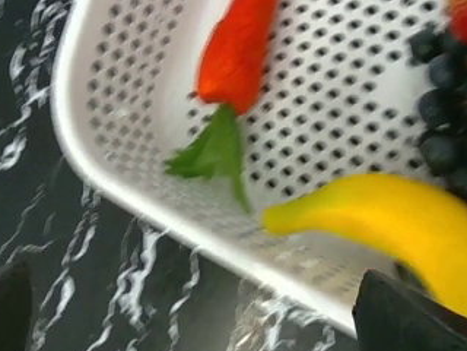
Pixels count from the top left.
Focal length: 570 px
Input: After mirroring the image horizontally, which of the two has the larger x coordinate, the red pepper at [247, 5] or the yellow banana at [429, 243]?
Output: The red pepper.
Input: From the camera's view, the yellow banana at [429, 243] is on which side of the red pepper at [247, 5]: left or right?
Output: Right.
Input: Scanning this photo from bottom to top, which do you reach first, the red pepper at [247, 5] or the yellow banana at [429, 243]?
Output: The yellow banana.
